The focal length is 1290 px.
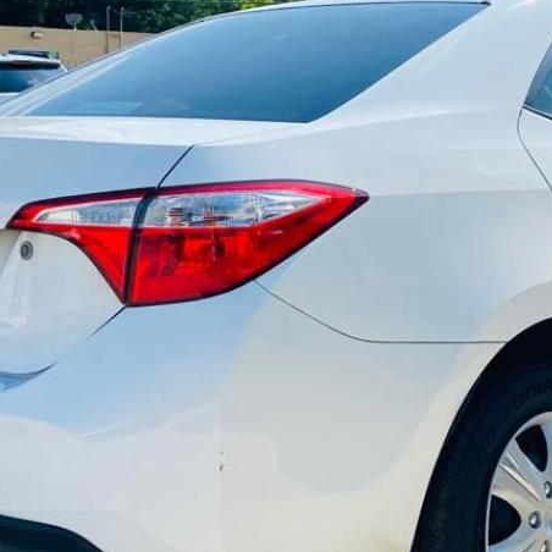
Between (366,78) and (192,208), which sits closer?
(192,208)

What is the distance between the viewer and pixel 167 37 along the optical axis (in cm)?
383

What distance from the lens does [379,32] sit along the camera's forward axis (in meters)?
3.16

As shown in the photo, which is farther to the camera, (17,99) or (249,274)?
(17,99)

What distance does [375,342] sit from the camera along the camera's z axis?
2485 mm

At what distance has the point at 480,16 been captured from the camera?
3081mm

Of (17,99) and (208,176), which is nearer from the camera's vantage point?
(208,176)

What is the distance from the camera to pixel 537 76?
9.91 ft

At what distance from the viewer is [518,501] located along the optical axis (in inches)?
111

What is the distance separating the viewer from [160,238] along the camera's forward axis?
242 centimetres

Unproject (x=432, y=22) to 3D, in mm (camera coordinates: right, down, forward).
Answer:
(383, -623, 3121)

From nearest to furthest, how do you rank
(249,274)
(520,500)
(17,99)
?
1. (249,274)
2. (520,500)
3. (17,99)

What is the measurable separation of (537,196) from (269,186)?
0.69 m

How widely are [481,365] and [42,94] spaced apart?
152 cm

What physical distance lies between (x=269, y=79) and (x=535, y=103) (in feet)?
2.07

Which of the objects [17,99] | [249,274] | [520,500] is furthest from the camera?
[17,99]

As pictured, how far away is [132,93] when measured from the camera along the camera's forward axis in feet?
10.5

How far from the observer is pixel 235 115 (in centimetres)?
279

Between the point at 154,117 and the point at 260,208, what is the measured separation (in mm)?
569

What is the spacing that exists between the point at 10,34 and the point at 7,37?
250 mm

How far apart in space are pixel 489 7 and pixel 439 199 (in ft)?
2.38

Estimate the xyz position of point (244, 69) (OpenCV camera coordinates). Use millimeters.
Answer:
(-78, -505, 3148)

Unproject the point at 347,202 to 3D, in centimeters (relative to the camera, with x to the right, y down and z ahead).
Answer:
(14, -14, 250)
